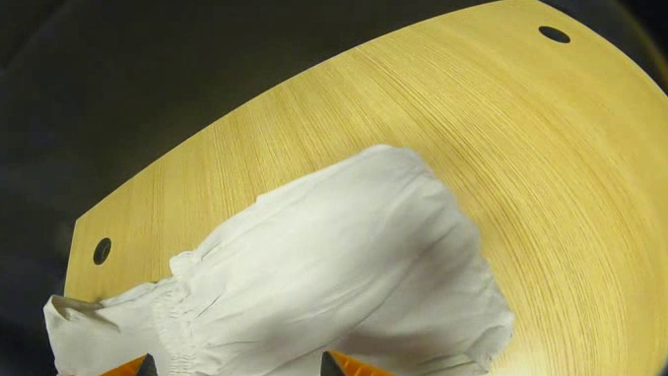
### What's the 3D distance point x=192, y=343 to point x=306, y=146? Measure in inches.
11.7 inches

### Depth of point x=306, y=146 from the viewer? Measure in inches.
15.9 inches

### depth check: point x=192, y=343 beyond point x=167, y=214?
No

